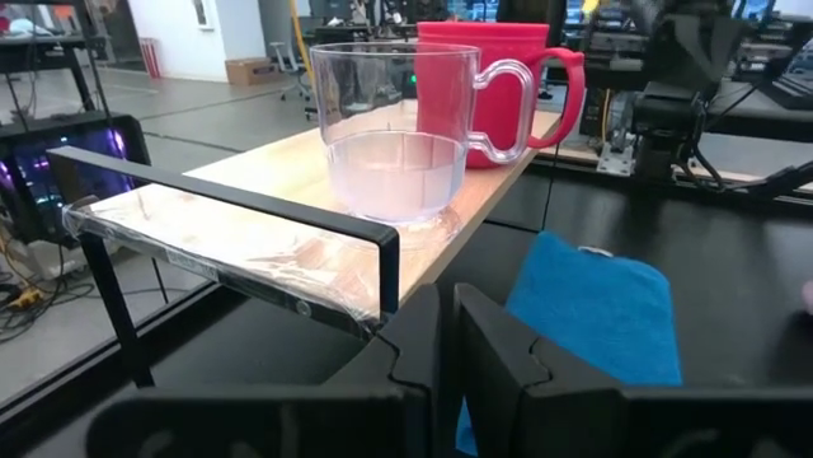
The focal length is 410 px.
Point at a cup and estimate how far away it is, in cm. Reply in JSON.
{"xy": [396, 88], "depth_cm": 15.4}
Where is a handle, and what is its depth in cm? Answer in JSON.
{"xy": [506, 65], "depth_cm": 17.5}
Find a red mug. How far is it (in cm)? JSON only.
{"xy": [506, 40], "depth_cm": 24.9}
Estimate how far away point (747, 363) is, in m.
0.32
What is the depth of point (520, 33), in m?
0.26
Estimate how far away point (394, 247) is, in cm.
13.5
